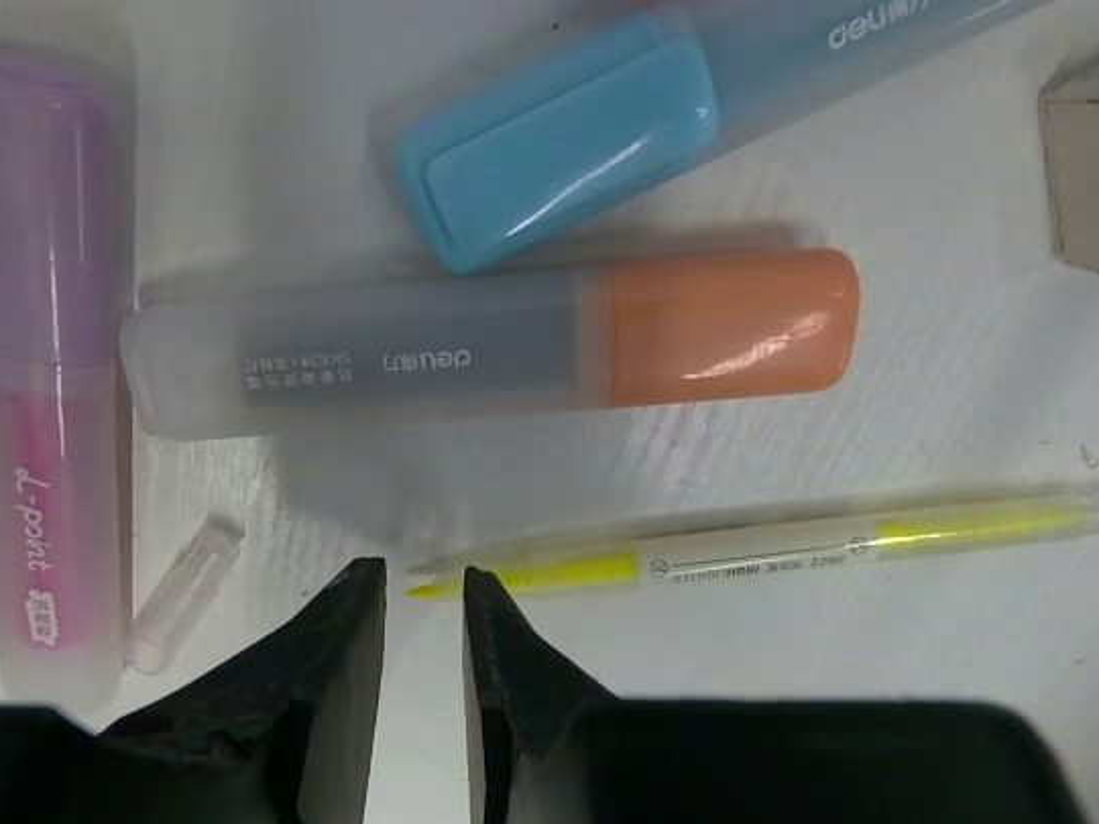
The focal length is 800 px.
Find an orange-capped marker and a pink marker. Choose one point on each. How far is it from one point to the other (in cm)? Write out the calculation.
Orange-capped marker: pixel (493, 357), depth: about 12.6 cm
Pink marker: pixel (25, 367), depth: about 12.2 cm
Gap in the image plane: about 7.2 cm
Depth gap = 12.6 - 12.2 = 0.4 cm
Distance = sqrt(gap in the image plane^2 + depth gap^2) = sqrt(7.2^2 + 0.4^2) = 7.2 cm
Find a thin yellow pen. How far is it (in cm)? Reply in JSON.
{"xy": [758, 546], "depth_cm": 16.2}
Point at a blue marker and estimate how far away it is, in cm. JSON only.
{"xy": [574, 133], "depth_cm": 11.0}
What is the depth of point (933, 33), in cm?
11.1
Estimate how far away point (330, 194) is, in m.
0.13
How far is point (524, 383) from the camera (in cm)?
12.9
